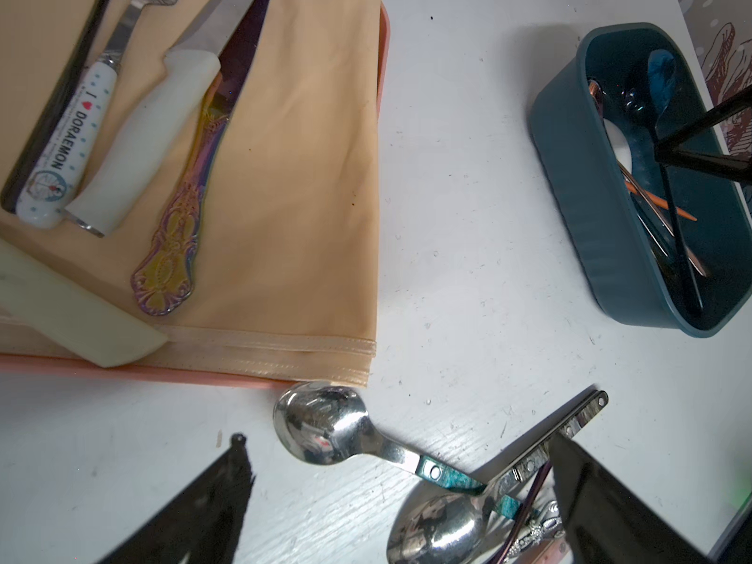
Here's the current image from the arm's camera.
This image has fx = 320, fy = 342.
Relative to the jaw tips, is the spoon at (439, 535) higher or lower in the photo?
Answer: Lower
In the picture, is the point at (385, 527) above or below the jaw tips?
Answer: Below
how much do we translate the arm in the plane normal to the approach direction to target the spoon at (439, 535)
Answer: Right: 1 inch and down: 6 inches
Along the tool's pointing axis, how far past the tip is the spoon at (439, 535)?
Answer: Roughly 2 inches
